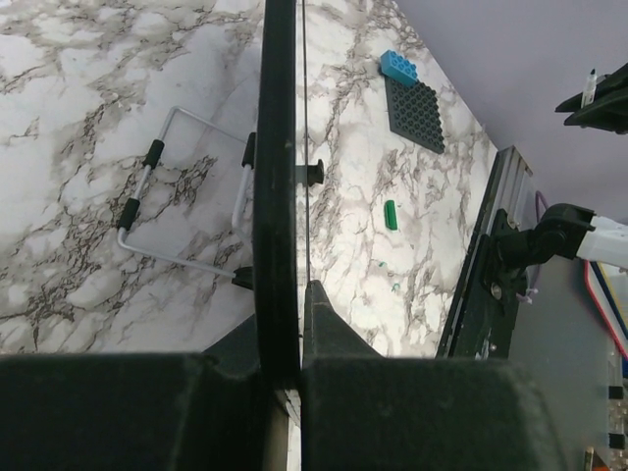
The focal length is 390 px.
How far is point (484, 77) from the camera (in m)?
0.79
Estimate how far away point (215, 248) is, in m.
0.36
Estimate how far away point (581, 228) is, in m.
0.57
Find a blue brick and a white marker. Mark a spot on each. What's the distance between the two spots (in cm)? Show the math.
Blue brick: pixel (397, 68), depth ≈ 60.1 cm
White marker: pixel (592, 80), depth ≈ 41.7 cm
Gap across the image ≈ 19.9 cm
Depth gap = 60.1 - 41.7 = 18.4 cm
Total distance = sqrt(gap across the image^2 + depth gap^2) = sqrt(19.9^2 + 18.4^2) = 27.1 cm
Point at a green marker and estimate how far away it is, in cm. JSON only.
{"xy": [389, 206], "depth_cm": 53.0}
